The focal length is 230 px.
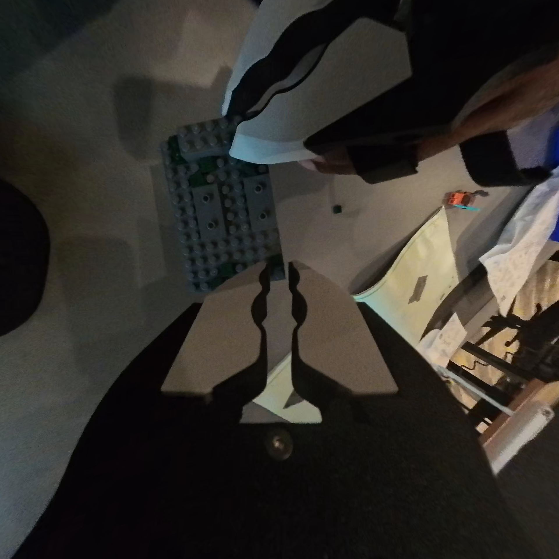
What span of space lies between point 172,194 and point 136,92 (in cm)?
8.8

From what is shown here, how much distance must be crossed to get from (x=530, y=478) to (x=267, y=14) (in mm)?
572

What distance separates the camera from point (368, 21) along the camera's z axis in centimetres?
7.6

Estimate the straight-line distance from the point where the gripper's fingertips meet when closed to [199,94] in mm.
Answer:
151

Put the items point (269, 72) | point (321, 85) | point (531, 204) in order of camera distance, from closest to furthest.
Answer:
point (321, 85) → point (269, 72) → point (531, 204)

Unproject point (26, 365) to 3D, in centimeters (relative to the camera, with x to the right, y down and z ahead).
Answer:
(-21.3, 7.3, 19.7)

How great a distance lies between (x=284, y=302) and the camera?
0.286 metres

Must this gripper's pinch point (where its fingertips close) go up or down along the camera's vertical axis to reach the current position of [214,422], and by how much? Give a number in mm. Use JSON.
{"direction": "down", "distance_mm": 42}

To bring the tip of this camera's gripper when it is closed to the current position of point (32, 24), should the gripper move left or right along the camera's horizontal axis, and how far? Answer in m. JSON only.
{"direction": "left", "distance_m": 0.144}

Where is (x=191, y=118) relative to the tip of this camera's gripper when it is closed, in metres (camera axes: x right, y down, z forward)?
(-0.069, -0.117, 0.039)

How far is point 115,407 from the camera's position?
60 mm

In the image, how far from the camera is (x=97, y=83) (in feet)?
0.511

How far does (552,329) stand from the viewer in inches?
63.91

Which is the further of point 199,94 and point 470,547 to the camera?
point 199,94

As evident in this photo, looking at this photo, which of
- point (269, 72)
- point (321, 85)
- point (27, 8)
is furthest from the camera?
point (27, 8)

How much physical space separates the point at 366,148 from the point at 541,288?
12.175 ft

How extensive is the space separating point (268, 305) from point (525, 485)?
43.8 centimetres

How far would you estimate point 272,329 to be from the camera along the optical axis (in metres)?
0.294

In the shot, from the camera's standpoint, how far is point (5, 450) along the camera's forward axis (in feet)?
0.704

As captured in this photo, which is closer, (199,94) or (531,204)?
(199,94)

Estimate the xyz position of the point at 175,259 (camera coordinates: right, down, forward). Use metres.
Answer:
(-0.096, -0.018, 0.216)

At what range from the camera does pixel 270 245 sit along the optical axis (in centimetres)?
14.6

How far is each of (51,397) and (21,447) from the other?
5.9 cm

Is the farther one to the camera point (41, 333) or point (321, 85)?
point (41, 333)

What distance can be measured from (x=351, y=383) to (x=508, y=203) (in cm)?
53.8

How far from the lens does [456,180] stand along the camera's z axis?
333mm

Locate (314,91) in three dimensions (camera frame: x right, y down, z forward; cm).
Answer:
(1.3, -7.2, 8.9)
